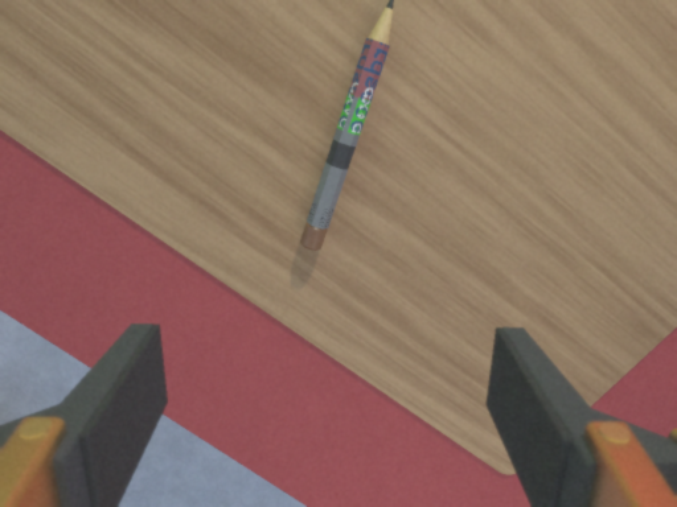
Say whether pixel (238, 279) is left of the gripper.

Yes

Sighting down the gripper, is pixel (302, 306) within 2.3 centimeters of that line?

No

Am I, at my fingertips, closer than 40 centimeters to pixel (323, 400)?

Yes

Can you tell me the distance from the gripper's fingers to the pencil? Answer in cm. Round it.

13 centimeters

